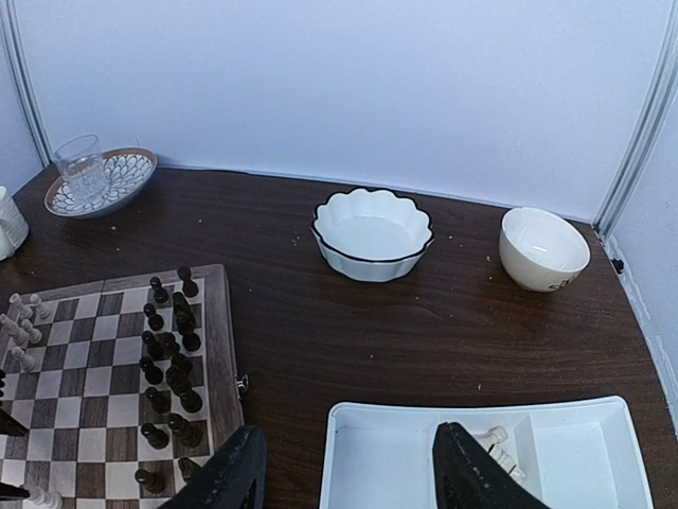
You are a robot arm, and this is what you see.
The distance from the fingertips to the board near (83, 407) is 10.9in.
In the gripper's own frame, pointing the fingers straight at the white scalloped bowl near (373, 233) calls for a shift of 1.3in to the right and 2.9in down.
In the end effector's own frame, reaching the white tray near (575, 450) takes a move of 8.2in to the right, 7.0in down and 3.6in forward.
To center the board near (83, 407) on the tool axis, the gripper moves 8.9in to the left and 5.1in down.
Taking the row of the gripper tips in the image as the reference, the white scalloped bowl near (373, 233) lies above it.
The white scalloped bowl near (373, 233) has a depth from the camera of 17.7in.
